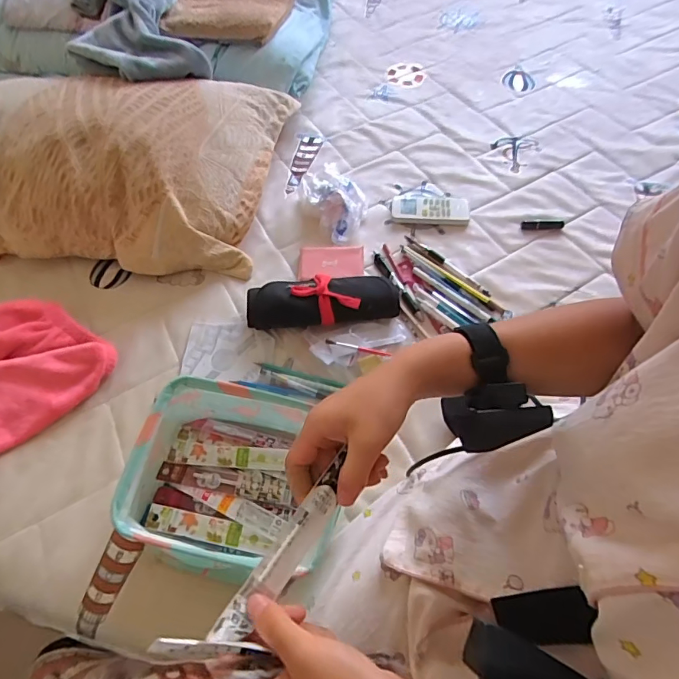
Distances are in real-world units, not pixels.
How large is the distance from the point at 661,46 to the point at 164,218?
1.219 m

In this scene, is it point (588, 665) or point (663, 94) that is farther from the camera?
point (663, 94)

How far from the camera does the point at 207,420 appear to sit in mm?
578

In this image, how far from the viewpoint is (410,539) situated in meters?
0.424

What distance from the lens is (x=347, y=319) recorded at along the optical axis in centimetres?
64.9

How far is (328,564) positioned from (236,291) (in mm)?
408

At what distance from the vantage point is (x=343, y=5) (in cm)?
116.4

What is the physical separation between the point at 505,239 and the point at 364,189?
0.838ft

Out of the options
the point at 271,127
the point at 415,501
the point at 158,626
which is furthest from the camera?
the point at 271,127

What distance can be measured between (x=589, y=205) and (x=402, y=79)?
1.646 ft

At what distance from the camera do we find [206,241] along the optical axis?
676 mm

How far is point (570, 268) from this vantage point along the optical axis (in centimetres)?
72.6

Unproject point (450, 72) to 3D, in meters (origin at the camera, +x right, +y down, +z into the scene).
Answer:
(0.254, -0.615, 1.020)

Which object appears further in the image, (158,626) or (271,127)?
(271,127)

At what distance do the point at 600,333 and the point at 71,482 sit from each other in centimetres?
59.9

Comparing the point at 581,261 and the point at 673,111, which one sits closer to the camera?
the point at 581,261

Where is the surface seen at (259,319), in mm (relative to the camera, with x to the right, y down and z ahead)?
(-113, -31, 638)

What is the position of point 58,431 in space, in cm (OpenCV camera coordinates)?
(-36.8, 11.7, 59.9)

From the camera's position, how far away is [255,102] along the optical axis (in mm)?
794

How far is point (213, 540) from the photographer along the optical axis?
0.511 m

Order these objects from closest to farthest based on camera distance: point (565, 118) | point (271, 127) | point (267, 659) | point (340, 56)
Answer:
point (267, 659)
point (271, 127)
point (565, 118)
point (340, 56)

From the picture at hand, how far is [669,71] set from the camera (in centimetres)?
102.0

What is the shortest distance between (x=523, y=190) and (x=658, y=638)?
70.7 centimetres
